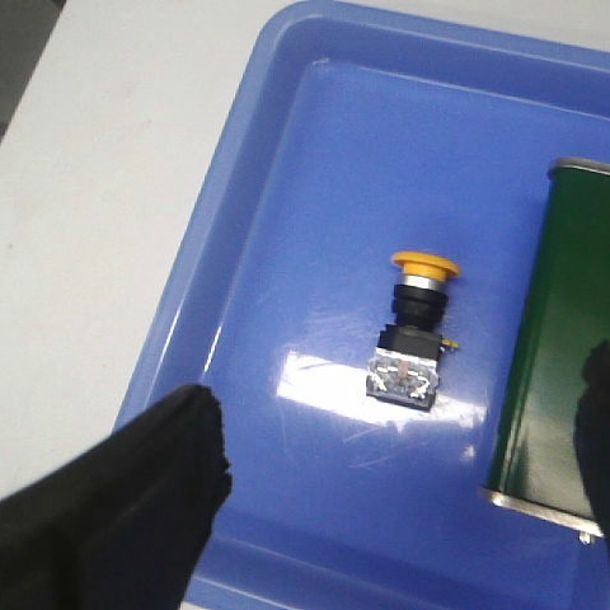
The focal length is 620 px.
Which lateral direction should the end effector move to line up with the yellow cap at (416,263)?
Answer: right
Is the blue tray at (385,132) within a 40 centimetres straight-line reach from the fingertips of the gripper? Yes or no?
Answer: yes
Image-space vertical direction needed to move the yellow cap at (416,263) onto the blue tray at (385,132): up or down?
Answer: up
